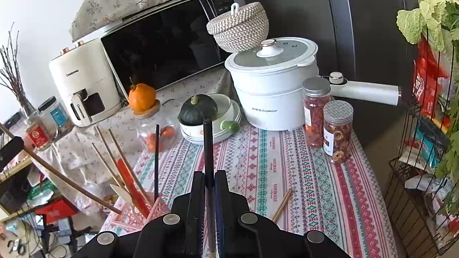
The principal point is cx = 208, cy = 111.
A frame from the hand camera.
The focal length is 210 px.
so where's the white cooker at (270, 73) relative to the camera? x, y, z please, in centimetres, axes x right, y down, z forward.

(12.0, -10.0, 41.4)

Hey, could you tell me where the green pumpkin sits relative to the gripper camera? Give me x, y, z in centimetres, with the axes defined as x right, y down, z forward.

(-2.5, -3.7, 54.3)

